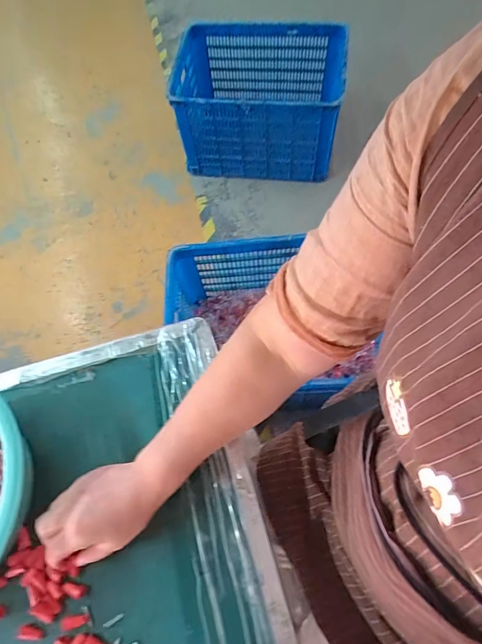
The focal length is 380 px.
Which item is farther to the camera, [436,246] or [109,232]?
[109,232]

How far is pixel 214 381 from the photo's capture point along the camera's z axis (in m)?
0.399

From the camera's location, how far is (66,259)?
1.518 m

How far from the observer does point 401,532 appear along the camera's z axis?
1.041 feet

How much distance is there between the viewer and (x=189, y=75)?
157.1 centimetres

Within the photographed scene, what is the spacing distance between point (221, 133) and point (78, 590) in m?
1.456

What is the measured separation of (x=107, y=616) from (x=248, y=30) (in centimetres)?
191.0

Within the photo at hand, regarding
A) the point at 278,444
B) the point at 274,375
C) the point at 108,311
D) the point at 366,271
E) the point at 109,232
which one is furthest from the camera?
the point at 109,232

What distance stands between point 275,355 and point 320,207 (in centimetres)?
131.7

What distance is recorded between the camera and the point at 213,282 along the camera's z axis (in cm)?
125.5

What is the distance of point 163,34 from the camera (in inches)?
84.34

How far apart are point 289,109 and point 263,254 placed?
609 millimetres

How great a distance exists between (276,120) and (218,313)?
2.434 feet

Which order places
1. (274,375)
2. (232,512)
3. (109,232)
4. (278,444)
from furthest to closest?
(109,232)
(278,444)
(232,512)
(274,375)

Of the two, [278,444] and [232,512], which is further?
[278,444]

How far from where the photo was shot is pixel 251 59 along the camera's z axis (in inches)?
63.46

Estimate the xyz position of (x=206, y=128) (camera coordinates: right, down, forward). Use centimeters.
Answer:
(-13.2, -72.8, 144.1)

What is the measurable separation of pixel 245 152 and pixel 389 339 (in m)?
1.417

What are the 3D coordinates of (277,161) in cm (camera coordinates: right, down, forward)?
(14.2, -63.4, 151.9)

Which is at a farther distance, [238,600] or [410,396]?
[238,600]

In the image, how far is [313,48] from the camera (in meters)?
1.538

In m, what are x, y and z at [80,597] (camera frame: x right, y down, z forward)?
(-0.174, 0.299, 0.409)

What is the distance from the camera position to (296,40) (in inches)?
60.73
